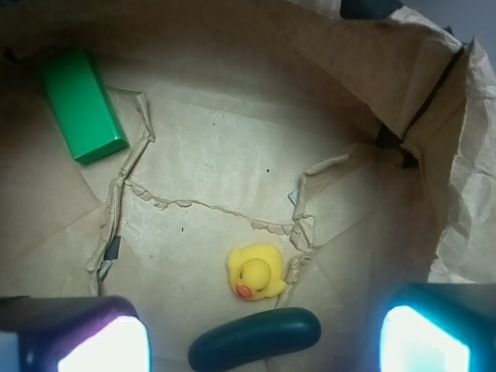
- If this photo were flipped horizontally, left to right, would the yellow duck be on the right or left side of the flat green block at (83, 107)?
- Left.
- If the dark green cucumber-shaped toy is nudged a bit to the right in the camera view, does the horizontal gap between it and the flat green block at (83, 107) shrink?
- No.
